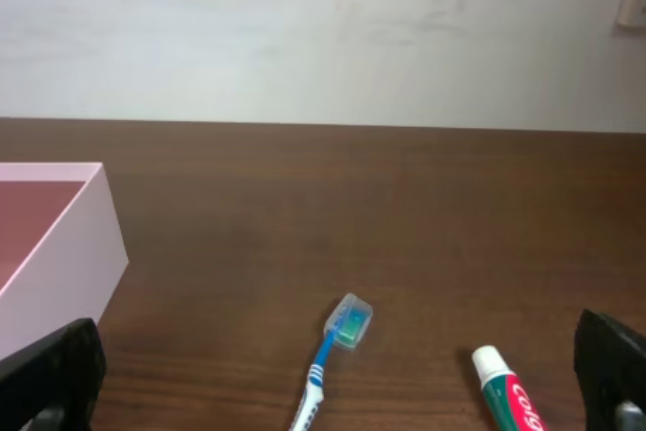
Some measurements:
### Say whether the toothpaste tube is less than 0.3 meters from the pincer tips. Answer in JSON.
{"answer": true}

